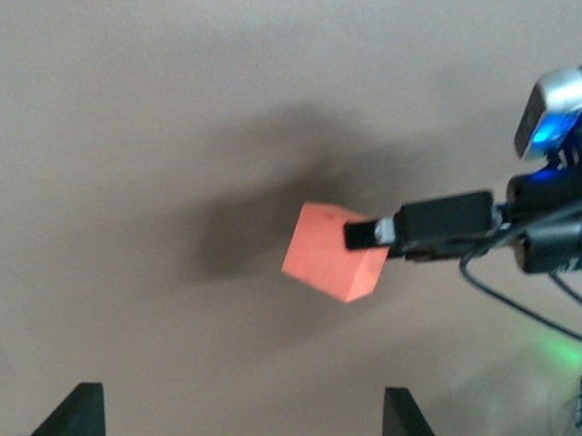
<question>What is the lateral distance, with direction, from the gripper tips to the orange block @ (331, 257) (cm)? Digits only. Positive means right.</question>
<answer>5.6</answer>
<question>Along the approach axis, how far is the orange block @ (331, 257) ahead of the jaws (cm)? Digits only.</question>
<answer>22.2</answer>
